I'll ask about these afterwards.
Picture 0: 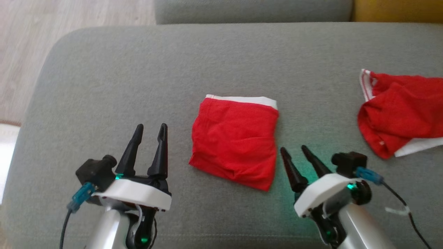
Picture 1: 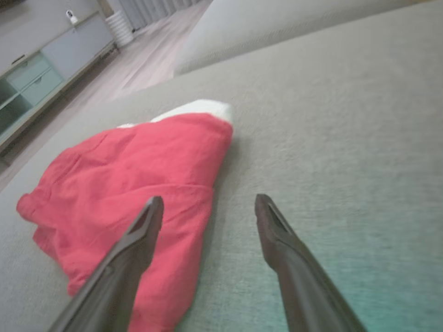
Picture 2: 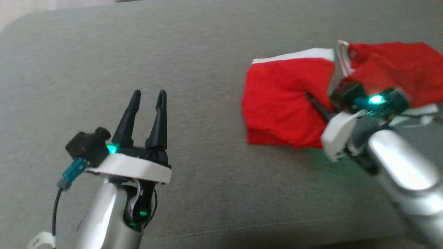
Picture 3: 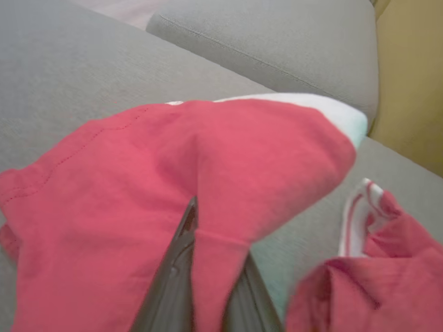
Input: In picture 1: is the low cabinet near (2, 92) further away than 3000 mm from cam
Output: no
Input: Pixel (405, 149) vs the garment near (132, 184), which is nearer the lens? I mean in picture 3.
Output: the garment near (132, 184)
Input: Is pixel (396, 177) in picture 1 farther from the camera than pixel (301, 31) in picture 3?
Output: no
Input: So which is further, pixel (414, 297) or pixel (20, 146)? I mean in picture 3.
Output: pixel (20, 146)
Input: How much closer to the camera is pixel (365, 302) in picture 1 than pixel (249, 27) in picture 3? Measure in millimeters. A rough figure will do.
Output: 419 mm
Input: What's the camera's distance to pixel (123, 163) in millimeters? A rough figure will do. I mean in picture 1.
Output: 191 mm
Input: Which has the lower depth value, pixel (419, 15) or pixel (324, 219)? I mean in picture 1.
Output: pixel (324, 219)
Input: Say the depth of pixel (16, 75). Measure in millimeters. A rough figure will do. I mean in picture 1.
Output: 1768 mm
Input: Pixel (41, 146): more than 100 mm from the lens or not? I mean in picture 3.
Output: yes
